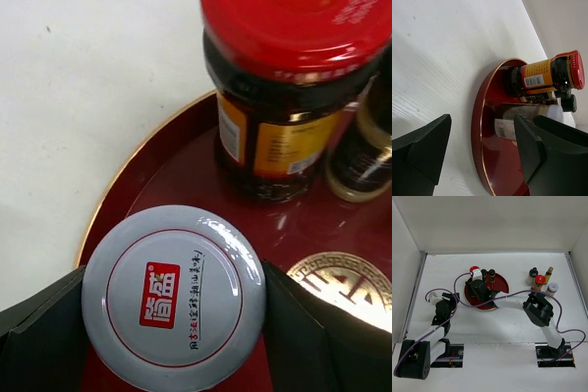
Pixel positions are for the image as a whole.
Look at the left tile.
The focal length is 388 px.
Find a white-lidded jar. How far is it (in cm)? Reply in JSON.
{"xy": [174, 299], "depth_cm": 11.8}
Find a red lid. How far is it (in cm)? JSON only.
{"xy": [296, 33], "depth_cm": 11.4}
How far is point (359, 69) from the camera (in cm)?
12.1
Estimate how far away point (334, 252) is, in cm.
22.9
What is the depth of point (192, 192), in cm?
24.6
